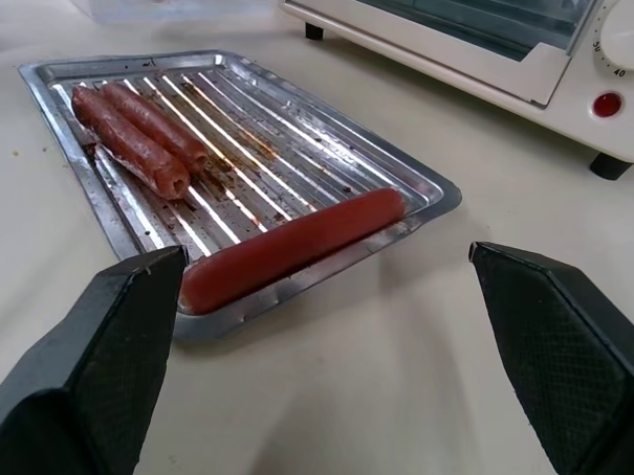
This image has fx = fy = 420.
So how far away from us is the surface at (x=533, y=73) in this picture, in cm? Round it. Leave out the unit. 26
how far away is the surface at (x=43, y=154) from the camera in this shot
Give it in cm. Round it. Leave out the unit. 20
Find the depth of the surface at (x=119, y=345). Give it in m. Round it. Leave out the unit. 0.06
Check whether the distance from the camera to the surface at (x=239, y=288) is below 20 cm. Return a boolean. true
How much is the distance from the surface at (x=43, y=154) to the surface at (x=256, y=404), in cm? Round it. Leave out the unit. 17
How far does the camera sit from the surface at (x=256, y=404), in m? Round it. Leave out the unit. 0.11
